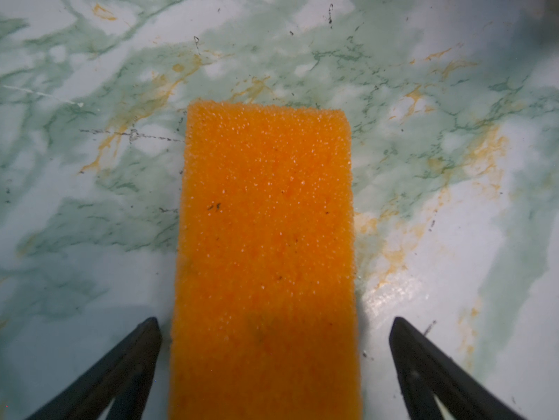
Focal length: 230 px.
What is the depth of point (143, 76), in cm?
11.4
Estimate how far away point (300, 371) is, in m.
0.088
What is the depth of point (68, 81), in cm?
11.0
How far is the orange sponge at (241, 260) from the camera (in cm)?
8.8
